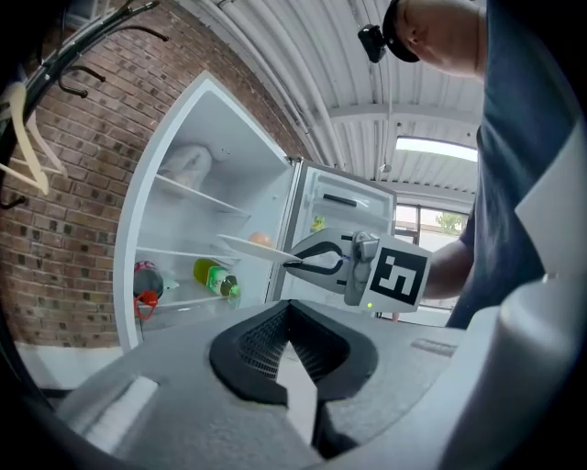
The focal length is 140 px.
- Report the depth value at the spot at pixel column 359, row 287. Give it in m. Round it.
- about 0.17m
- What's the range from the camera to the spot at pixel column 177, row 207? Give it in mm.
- about 536mm
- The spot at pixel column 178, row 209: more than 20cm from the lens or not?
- yes
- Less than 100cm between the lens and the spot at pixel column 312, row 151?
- no
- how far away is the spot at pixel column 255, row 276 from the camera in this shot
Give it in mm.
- about 543mm
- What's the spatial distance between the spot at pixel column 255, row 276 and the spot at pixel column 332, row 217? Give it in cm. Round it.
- about 38cm
